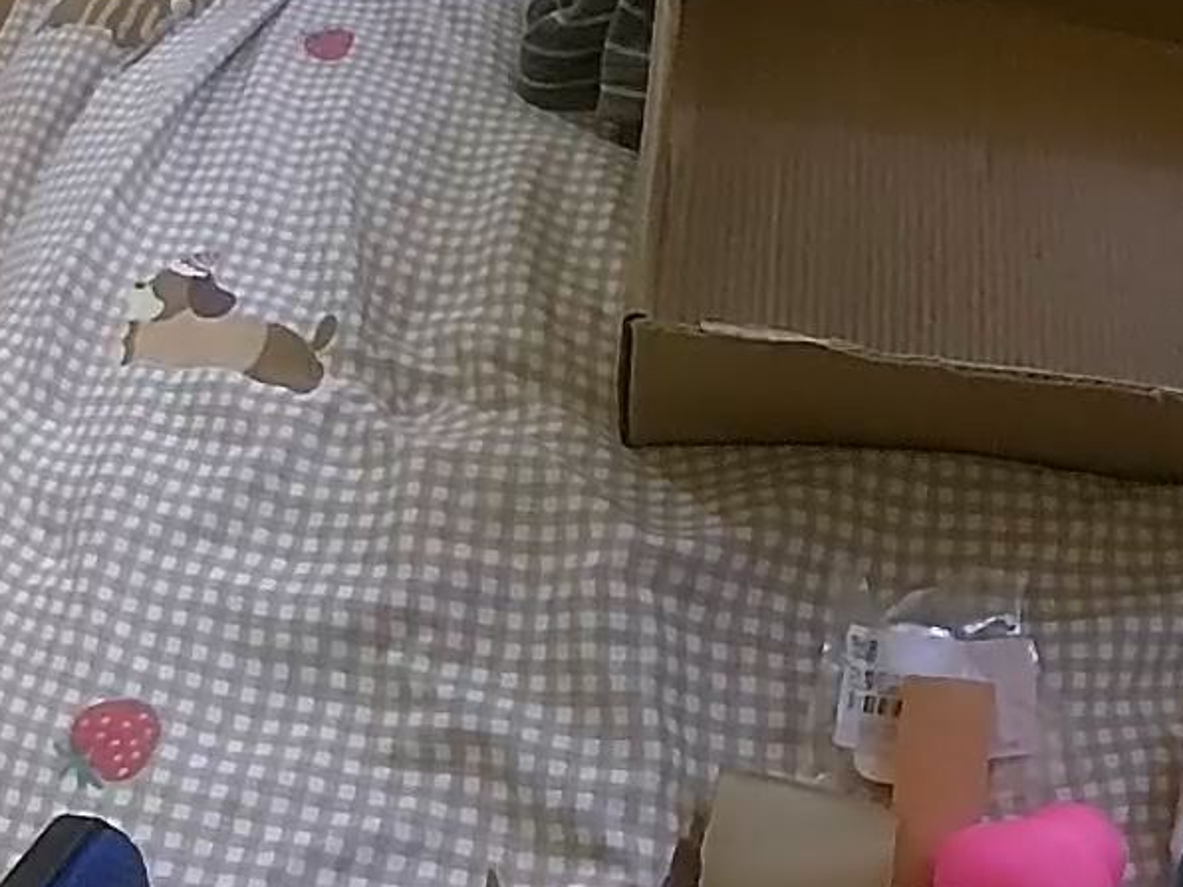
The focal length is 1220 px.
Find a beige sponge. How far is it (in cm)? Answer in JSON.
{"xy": [792, 856], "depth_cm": 26.4}
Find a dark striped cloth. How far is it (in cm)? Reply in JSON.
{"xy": [594, 12], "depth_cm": 41.9}
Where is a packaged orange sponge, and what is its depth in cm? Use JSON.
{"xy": [941, 727], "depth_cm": 27.9}
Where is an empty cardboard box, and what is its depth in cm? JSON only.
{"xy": [1090, 330], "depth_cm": 36.8}
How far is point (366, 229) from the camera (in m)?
0.390
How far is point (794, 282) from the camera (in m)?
0.370
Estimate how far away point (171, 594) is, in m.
0.296
